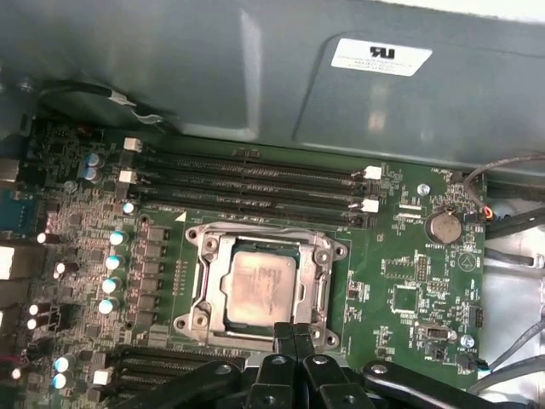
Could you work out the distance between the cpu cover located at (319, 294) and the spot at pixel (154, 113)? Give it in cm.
That's roughly 14.8 cm.
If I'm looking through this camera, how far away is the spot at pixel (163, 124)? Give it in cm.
Depth: 21.3 cm.
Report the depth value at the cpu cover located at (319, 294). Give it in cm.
20.7 cm, roughly.
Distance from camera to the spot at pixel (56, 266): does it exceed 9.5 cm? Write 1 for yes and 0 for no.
1
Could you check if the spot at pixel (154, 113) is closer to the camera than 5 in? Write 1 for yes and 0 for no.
0
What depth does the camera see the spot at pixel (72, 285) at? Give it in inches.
Approximately 8.2 in.
